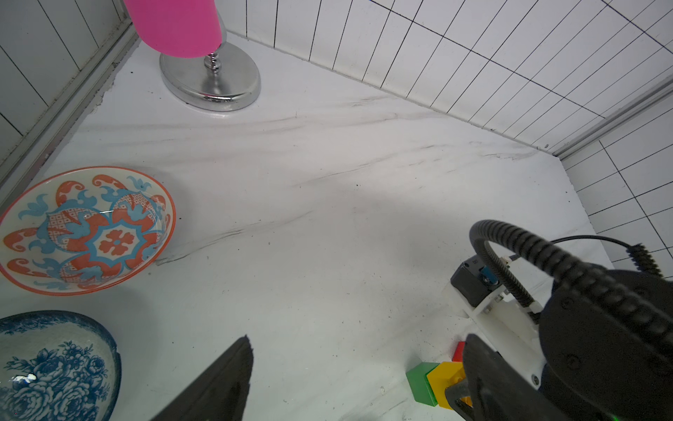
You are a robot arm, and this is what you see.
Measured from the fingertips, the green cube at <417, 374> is 0.26 m away.
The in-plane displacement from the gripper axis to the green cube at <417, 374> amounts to 0.09 m right and 0.22 m down.
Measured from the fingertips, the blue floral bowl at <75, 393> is 0.27 m away.
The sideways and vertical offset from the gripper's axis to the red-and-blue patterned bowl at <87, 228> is 0.27 m left and 0.04 m down.
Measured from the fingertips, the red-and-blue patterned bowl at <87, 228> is 0.31 m away.
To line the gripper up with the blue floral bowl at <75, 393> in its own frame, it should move 0.23 m left and 0.13 m down.
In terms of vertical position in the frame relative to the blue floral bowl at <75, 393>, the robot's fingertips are further up.
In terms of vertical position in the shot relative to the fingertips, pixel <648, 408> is further down.
